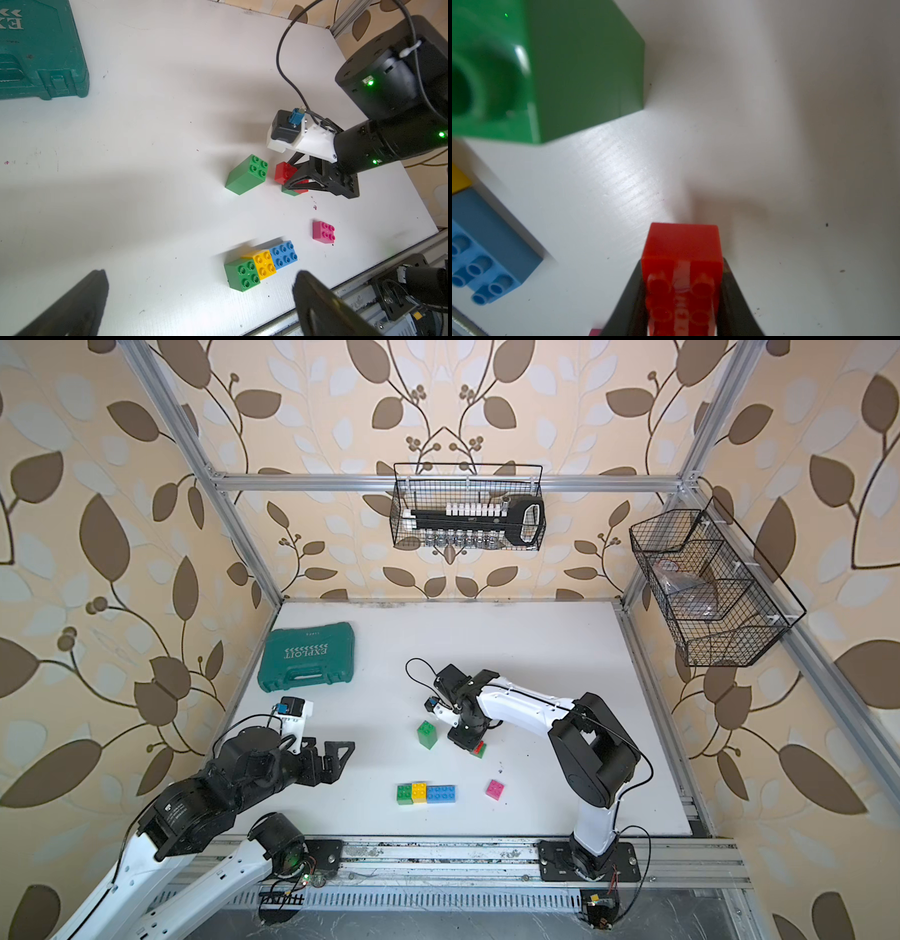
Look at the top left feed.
Q1. How far from the tips of my gripper is the red brick at pixel (285, 172) in centimeters? No need to be exact.
A1. 31 cm

Q2. What's the distance from the claw tips to the small green brick at pixel (290, 192) in centimeters? No need to be exact.
A2. 33 cm

